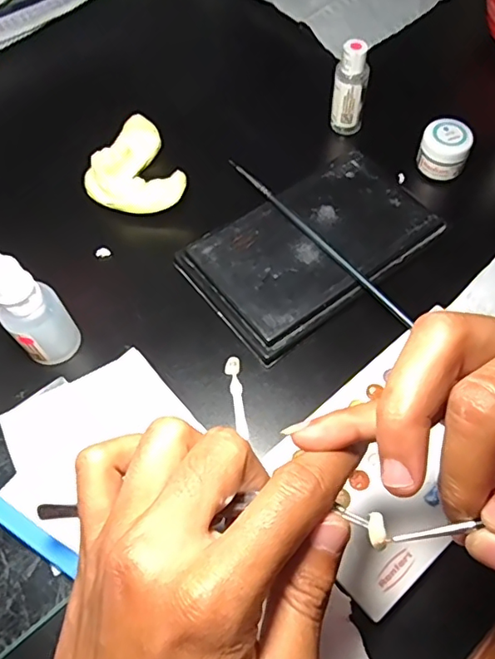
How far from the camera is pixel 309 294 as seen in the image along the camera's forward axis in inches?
12.48

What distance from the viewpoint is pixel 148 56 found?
0.541 metres

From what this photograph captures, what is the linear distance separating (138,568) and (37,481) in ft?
0.472

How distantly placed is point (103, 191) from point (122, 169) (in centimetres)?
2.5

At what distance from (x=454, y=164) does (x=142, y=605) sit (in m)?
0.328

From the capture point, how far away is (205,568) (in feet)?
0.496

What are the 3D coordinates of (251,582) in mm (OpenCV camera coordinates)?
(1, 74, 151)

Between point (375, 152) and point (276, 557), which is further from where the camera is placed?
point (375, 152)

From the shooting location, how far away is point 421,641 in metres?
0.244

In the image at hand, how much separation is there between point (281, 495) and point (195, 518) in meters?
0.029

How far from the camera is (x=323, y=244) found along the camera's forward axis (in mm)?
332

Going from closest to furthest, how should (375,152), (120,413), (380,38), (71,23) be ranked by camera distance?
(120,413) < (380,38) < (71,23) < (375,152)

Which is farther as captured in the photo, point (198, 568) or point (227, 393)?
point (227, 393)

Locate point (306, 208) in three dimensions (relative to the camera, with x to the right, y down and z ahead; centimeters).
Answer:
(3.9, -7.8, 35.1)

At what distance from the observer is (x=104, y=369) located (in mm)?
310

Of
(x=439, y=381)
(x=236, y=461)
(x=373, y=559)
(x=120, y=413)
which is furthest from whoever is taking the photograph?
(x=120, y=413)

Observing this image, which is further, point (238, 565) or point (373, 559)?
point (373, 559)

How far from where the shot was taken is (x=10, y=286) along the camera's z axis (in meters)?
0.270

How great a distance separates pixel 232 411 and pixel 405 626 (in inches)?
5.46

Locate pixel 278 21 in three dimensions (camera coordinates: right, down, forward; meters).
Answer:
(0.028, -0.260, 0.473)

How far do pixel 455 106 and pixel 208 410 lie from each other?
57.1cm

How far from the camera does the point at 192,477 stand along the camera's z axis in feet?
0.578

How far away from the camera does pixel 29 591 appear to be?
9.93 inches
